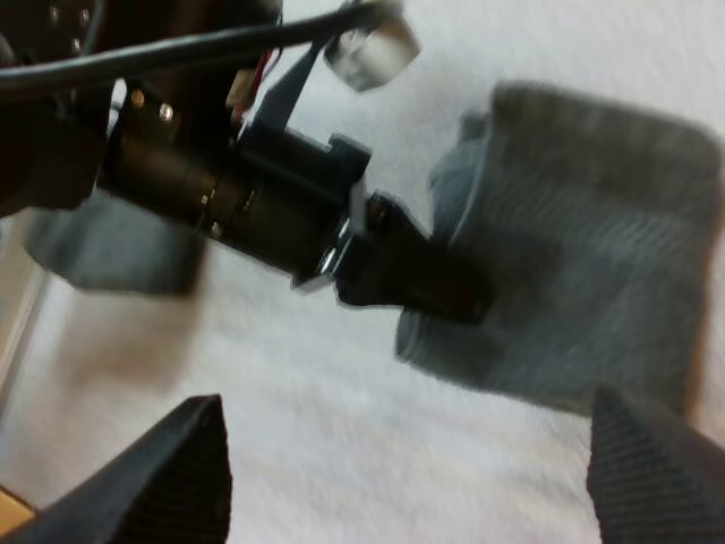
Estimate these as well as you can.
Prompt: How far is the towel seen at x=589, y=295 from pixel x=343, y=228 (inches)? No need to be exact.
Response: ~6 in

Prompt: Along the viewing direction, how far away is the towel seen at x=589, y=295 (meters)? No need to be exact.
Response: ~0.39 m

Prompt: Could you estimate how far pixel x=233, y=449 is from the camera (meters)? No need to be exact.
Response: ~0.52 m

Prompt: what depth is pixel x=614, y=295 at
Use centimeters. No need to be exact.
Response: ~39 cm

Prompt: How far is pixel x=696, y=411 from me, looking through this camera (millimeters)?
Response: ~366 mm

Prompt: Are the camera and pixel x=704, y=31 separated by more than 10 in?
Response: yes

